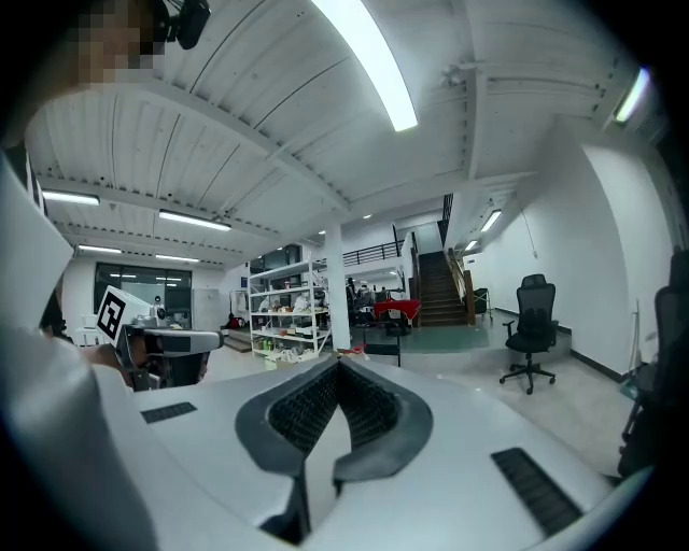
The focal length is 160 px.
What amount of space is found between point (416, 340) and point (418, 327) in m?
1.086

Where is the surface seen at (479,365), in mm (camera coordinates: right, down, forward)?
(1901, 1168, 1666)

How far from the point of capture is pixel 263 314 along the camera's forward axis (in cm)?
309.3

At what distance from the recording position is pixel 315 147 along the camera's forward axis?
1542 mm

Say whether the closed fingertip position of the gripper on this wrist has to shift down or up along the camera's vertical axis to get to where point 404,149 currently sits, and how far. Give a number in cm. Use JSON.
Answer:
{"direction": "up", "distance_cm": 164.3}

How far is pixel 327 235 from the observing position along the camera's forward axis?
2.996 metres

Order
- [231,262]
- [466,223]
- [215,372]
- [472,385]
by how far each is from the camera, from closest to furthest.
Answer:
[472,385] → [215,372] → [466,223] → [231,262]

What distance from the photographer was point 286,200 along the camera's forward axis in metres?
2.519

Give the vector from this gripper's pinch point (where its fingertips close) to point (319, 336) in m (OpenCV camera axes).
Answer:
(-0.350, 0.893, 2.526)

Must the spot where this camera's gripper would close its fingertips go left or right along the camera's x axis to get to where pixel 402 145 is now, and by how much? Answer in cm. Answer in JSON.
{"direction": "right", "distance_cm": 73.5}

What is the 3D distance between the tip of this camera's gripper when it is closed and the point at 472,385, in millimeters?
2338

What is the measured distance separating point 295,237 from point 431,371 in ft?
11.809

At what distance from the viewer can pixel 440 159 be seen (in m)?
1.689

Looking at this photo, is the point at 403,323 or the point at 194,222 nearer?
the point at 194,222

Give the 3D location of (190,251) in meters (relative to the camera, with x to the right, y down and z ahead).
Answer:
(-4.466, -0.855, 3.773)

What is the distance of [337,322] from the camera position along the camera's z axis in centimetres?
276.5

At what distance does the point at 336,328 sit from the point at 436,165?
299.3cm

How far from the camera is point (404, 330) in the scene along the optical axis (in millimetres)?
3387

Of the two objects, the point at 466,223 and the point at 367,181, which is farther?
the point at 466,223

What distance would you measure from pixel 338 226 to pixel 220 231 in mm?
2724

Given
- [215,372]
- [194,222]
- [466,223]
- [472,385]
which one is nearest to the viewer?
[472,385]

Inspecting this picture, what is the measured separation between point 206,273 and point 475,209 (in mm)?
8323

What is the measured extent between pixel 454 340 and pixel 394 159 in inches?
117.41

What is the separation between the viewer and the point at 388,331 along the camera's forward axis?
3598mm

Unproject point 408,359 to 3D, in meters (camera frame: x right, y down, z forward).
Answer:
(1.036, 1.220, 2.227)

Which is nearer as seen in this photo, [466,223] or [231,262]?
[466,223]

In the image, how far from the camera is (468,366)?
1747 mm
